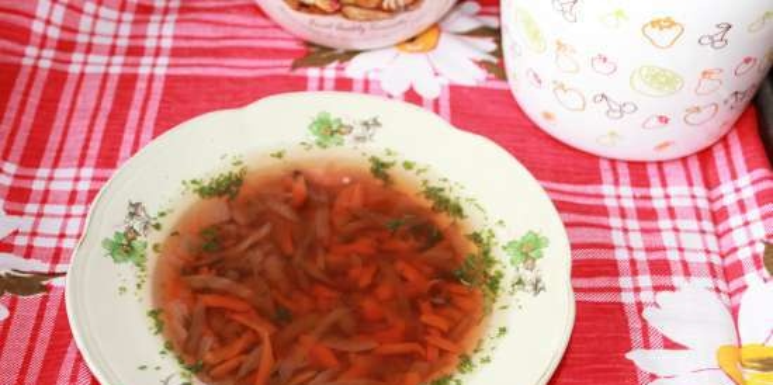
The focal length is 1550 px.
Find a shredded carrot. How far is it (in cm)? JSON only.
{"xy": [229, 350], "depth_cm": 71.8}
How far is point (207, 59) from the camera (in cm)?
88.9
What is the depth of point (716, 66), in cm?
75.4
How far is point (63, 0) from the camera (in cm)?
91.3
